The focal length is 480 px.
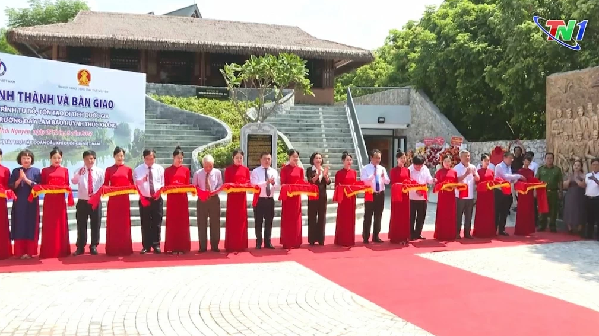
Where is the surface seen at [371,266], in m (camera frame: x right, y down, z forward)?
(0.93, 1.28, 6.20)

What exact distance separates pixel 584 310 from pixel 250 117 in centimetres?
1276

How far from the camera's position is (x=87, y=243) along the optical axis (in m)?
7.42

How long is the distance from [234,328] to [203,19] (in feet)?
68.1

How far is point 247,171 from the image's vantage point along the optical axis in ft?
23.5

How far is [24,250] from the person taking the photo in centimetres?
633

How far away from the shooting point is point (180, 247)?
6.81m

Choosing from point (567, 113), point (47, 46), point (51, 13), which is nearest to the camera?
point (567, 113)

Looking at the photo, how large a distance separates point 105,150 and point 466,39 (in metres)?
12.8

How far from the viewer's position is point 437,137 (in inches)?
698

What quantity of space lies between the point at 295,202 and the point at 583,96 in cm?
639

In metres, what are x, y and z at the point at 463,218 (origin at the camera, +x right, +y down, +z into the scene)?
(3.78, 1.18, 10.99)

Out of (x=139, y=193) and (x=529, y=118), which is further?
(x=529, y=118)

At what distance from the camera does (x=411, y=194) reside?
315 inches

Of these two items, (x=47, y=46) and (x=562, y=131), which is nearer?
(x=562, y=131)

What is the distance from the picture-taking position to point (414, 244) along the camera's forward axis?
306 inches

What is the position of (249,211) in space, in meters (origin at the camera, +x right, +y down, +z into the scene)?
(-1.01, 0.89, 9.66)

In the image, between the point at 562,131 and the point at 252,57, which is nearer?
the point at 562,131

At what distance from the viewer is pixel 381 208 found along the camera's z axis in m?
7.78

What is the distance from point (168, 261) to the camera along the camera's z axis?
6.33 meters

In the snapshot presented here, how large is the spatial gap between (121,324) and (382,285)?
8.89 ft

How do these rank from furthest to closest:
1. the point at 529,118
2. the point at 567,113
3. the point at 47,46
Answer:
the point at 47,46 → the point at 529,118 → the point at 567,113

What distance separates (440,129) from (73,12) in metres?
27.9
